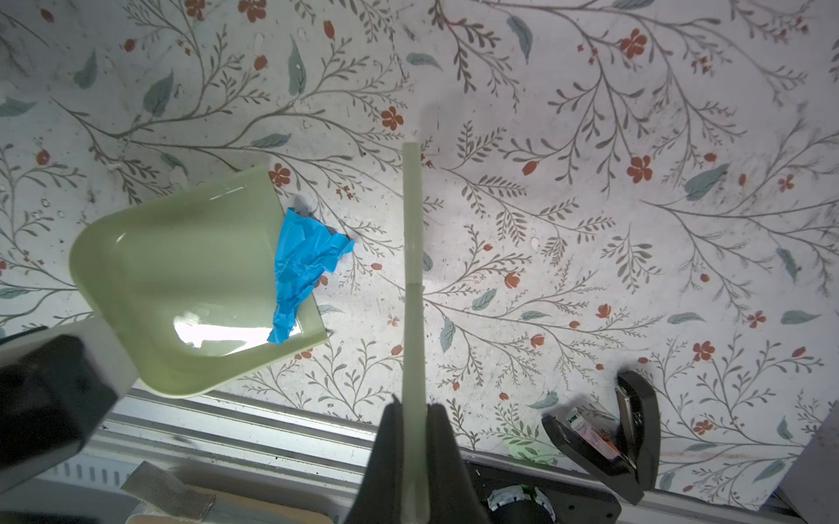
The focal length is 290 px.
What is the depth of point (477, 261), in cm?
22.8
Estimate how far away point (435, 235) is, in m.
0.223
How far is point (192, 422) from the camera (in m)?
0.265
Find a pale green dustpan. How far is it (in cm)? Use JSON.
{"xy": [173, 263], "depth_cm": 21.0}
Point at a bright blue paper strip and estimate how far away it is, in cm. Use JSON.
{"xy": [310, 249], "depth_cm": 21.9}
